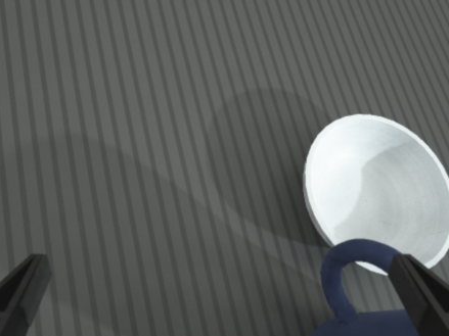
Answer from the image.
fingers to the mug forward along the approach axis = 0.034m.
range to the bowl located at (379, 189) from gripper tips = 0.186m.
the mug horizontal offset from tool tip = 0.071m to the right.
